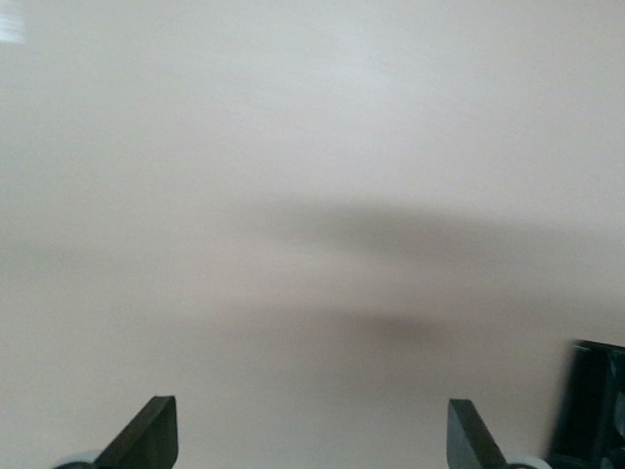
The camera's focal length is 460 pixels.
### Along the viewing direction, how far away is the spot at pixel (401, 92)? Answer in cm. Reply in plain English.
The distance from the camera to the spot at pixel (401, 92) is 33.3 cm.

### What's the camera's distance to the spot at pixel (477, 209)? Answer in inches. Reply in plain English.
The spot at pixel (477, 209) has a depth from the camera of 13.5 in.

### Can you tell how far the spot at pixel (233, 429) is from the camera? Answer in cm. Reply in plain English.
The spot at pixel (233, 429) has a depth from the camera of 41.7 cm.

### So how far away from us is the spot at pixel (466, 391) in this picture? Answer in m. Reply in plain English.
The estimated depth of the spot at pixel (466, 391) from the camera is 0.377 m.

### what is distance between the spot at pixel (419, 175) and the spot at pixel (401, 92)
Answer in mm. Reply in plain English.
The distance from the spot at pixel (419, 175) to the spot at pixel (401, 92) is 63 mm.

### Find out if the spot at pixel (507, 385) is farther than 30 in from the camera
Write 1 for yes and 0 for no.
0

